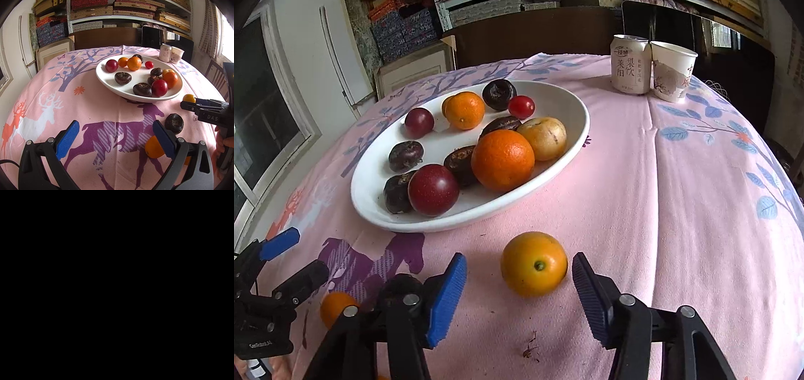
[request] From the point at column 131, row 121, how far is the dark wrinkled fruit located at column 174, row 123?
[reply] Roughly 81 millimeters
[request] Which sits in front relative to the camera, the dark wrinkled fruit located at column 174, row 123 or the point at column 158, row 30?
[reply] The dark wrinkled fruit located at column 174, row 123
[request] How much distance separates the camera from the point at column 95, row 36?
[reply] Roughly 927 millimeters
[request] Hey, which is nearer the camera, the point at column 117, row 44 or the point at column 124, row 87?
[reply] The point at column 124, row 87
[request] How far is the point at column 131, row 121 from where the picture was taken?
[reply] Roughly 162 millimeters
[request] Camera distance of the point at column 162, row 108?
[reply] Roughly 184 millimeters
